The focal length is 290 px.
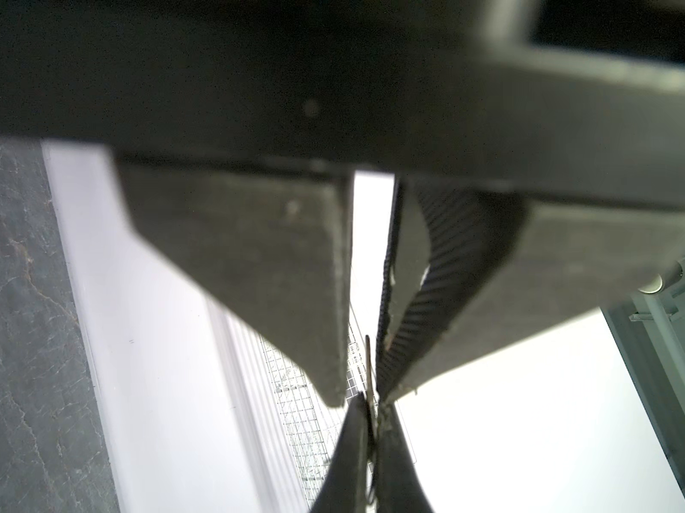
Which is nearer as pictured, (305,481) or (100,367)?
(305,481)

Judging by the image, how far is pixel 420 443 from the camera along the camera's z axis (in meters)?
0.513

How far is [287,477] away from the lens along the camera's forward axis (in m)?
0.515

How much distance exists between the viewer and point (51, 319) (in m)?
0.438

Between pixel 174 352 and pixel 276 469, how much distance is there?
0.255 meters

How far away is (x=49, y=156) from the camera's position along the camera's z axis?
53.9cm

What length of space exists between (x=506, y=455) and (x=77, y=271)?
31.74 inches

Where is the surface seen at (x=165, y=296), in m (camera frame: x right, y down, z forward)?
(-0.306, 0.063, 0.535)

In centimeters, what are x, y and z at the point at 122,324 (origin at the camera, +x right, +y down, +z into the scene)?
(-36.3, 10.4, 52.0)

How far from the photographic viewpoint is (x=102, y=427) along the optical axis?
1.514 ft

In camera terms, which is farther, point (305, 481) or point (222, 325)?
point (222, 325)

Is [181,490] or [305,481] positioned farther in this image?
[181,490]

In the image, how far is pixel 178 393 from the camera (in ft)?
1.689

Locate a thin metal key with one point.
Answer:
(368, 364)

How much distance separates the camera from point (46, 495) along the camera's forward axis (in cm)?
36.4

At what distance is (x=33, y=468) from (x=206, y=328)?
228mm

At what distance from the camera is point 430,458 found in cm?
51.1

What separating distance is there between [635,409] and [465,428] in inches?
15.24
